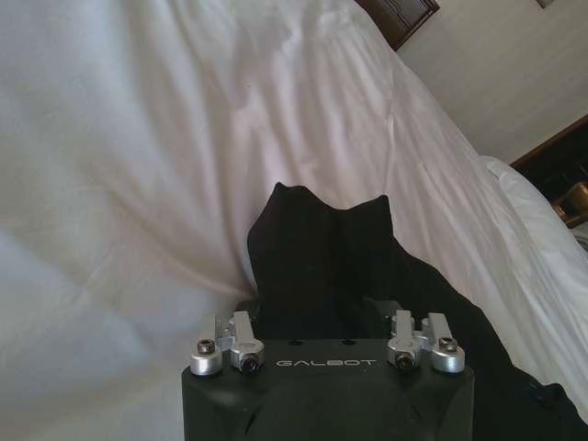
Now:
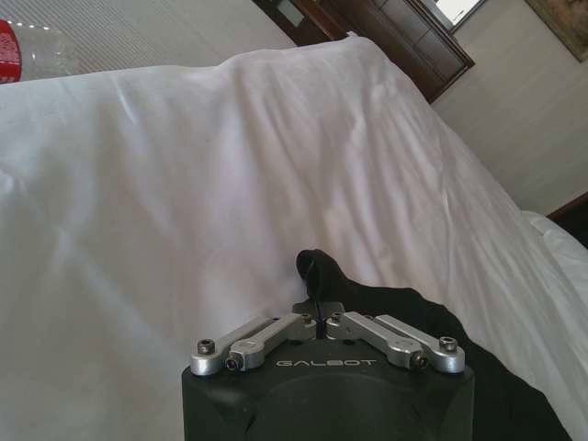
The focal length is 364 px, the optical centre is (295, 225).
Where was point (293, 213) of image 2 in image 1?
[181, 96]
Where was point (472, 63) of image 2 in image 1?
[437, 7]
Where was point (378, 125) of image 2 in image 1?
[322, 46]
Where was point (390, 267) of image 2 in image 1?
[311, 173]
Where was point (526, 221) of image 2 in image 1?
[483, 164]
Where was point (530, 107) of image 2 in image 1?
[493, 55]
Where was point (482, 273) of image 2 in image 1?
[426, 196]
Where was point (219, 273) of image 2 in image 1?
[49, 135]
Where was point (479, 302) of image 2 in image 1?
[417, 221]
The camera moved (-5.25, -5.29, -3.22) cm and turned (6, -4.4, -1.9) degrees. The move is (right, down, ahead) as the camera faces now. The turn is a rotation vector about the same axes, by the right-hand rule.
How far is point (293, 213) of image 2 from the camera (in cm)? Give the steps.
In image 1: (181, 96)
Lens distortion: small
With the camera's turn undone = (181, 96) rotated by (-6, 4.4, 1.9) degrees = (218, 137)
Parallax in y = 137 - 213 = -76 px
Pixels from centre = 137 - 225 = -88 px
Depth = (focal length · move down - pixels from centre · move ahead) / parallax = (364 · (-5.29) - (-88) · (-3.22)) / (-76) = (-1925.56 - 283.36) / (-76) = -2208.92 / (-76) = 29.1 cm
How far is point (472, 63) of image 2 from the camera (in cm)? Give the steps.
In image 1: (437, 7)
Lens distortion: small
With the camera's turn undone = (437, 7) rotated by (-6, 4.4, 1.9) degrees = (468, 55)
Parallax in y = 55 - 63 = -8 px, too small to triangulate
Estimated depth ≈ 256.7 cm
